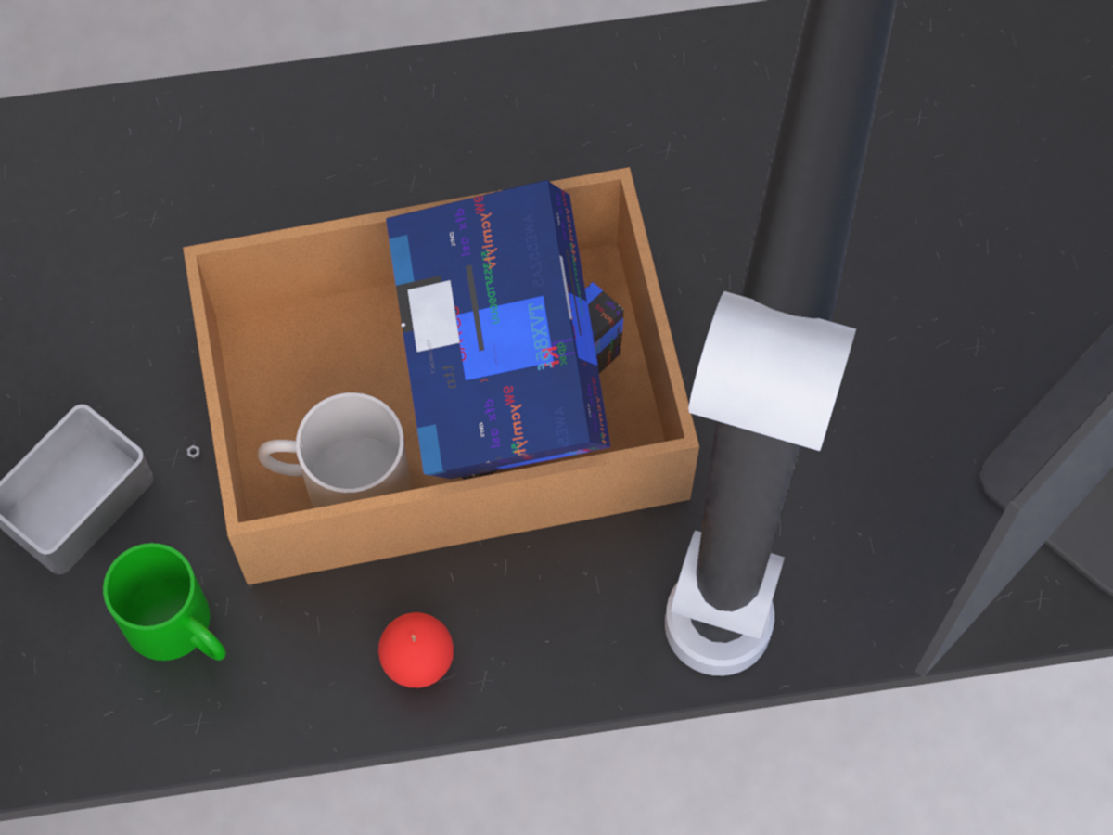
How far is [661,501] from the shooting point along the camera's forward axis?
1823mm

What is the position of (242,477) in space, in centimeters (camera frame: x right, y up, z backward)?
(-26.8, -5.1, -183.7)

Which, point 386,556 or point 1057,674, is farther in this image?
point 1057,674

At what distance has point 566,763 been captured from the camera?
2450mm

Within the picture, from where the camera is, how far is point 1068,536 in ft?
5.941

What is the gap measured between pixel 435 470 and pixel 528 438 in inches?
3.16

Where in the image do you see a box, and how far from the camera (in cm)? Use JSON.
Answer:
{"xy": [497, 331], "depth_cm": 168.9}

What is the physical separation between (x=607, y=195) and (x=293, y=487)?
0.366 meters

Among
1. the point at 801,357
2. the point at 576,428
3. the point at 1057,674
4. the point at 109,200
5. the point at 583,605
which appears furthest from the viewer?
the point at 1057,674

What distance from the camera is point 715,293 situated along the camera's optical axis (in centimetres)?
190.9

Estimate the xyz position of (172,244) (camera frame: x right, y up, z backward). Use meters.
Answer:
(-0.344, 0.155, -1.926)

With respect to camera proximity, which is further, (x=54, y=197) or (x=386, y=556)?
(x=54, y=197)

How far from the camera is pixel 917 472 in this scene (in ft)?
6.049

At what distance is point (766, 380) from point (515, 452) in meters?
0.576

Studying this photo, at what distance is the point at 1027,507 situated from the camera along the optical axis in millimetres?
1354

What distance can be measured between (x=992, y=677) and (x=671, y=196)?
840 mm

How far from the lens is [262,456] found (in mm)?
1777

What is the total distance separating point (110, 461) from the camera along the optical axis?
1842 millimetres
